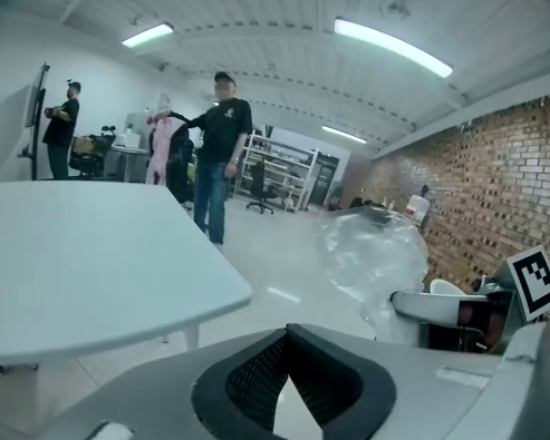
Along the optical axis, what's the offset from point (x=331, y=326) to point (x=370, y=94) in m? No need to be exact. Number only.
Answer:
1.2
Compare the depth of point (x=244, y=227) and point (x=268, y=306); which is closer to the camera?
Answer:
point (x=268, y=306)
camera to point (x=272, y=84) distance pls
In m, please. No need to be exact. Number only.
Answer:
2.9
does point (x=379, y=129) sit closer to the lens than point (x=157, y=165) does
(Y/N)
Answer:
N
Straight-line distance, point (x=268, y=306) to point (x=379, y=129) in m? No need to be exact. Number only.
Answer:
4.2
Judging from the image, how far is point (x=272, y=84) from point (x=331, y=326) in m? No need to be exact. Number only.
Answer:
3.9
